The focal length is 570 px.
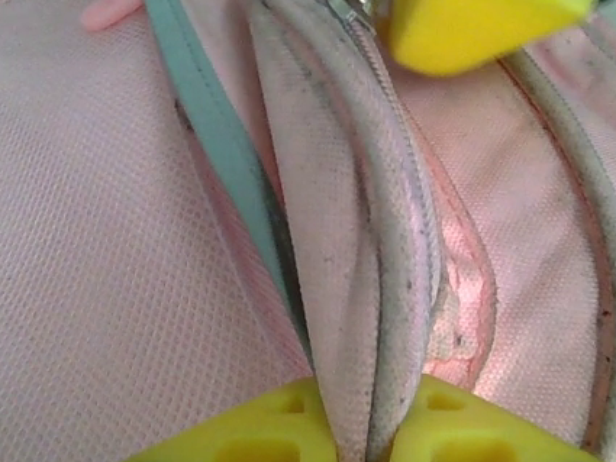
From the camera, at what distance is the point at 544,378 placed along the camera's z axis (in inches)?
3.79

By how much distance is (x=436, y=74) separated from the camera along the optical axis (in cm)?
12.3

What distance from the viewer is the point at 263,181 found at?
124mm

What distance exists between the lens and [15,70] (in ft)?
0.587

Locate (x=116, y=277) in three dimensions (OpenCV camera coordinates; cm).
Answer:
(-4.4, 1.1, 13.7)

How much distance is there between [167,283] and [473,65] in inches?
3.25

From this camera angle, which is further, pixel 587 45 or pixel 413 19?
pixel 587 45

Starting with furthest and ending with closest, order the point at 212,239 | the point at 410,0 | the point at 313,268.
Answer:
the point at 212,239, the point at 410,0, the point at 313,268

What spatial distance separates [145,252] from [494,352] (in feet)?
0.267

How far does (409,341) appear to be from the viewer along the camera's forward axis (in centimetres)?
7.4

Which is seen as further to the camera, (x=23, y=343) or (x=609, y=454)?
(x=23, y=343)

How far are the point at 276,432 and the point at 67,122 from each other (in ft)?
0.396

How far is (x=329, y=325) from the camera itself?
80 millimetres

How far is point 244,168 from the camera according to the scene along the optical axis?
0.414 ft

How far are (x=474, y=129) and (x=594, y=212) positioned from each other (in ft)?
0.101

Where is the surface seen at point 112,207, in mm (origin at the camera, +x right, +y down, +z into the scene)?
(-48, -6, 144)

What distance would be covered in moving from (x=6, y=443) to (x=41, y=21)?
0.423 feet

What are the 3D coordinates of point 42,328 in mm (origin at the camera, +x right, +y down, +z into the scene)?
(-61, 22, 138)

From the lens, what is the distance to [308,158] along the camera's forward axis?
0.094 meters

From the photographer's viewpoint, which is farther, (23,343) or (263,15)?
(23,343)

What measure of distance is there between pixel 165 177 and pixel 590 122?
10.1 cm

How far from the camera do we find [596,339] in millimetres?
98

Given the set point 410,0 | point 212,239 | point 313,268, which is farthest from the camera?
point 212,239
